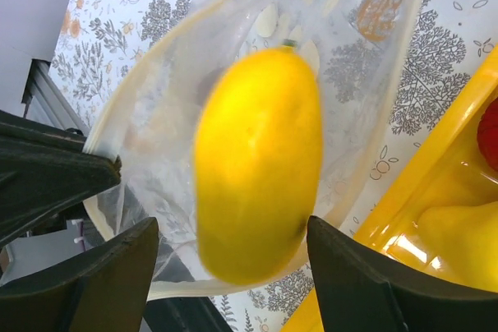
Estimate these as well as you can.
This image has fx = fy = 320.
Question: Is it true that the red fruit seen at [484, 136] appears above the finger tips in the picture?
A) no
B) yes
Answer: B

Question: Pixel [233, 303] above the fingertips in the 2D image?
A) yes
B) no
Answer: B

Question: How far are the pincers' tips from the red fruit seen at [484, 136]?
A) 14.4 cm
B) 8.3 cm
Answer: A

